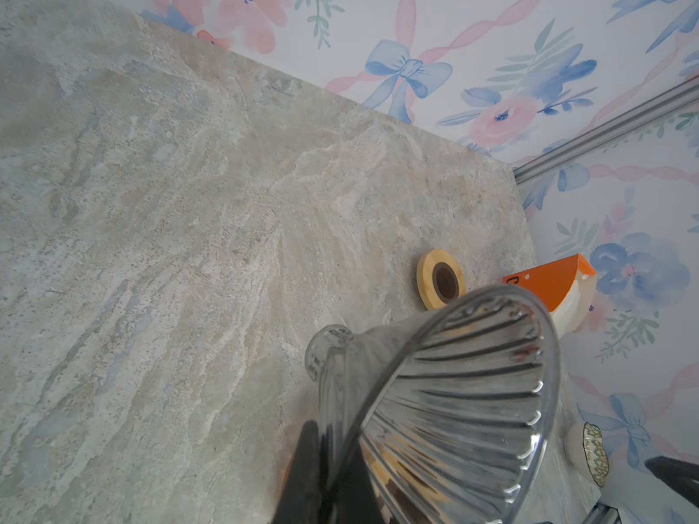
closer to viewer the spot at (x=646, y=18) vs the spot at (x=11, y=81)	spot at (x=11, y=81)
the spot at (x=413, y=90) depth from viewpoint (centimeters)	49
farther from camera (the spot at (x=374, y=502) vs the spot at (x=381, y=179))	spot at (x=381, y=179)
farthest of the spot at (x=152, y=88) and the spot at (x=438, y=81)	spot at (x=438, y=81)
